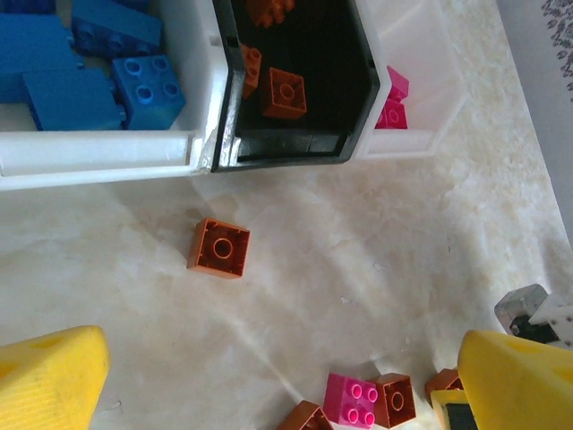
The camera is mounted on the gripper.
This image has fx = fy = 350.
> When passing the blue lego at [152, 98] over to the orange lego at [252, 54], does the object travel leftward in the photo?
1. yes 2. no
2.
> From the wrist camera's view, on which side of the gripper, right or left, could another object sit while sharing the orange-brown lego at [218, 254]'s side?
1. right 2. left
2.
> Suppose a sheet of paper hides the photo's left half. Would most of the blue lego at [152, 98] be hidden?
1. no 2. yes
2.
> In a coordinate system for this image where y increases upward, would the orange lego at [252, 54] get a higher y value than the orange-brown lego at [218, 254]?
1. yes 2. no
1.
